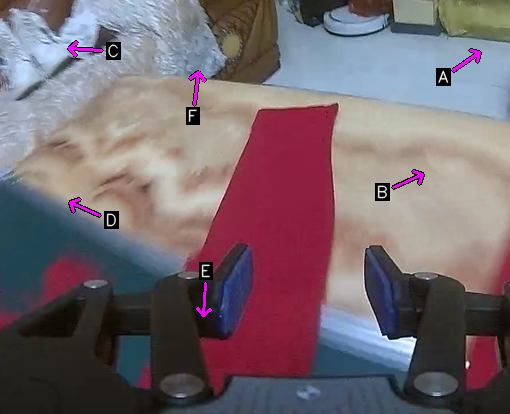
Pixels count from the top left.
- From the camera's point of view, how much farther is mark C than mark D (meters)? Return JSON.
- {"estimate_m": 0.64}
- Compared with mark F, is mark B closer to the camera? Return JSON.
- {"estimate": true}
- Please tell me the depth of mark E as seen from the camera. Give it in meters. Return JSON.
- {"estimate_m": 0.09}
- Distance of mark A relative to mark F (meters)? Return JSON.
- {"estimate_m": 1.06}
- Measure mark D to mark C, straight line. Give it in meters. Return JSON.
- {"estimate_m": 0.86}
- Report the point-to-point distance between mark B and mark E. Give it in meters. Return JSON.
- {"estimate_m": 0.35}
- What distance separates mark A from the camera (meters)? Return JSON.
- {"estimate_m": 1.40}
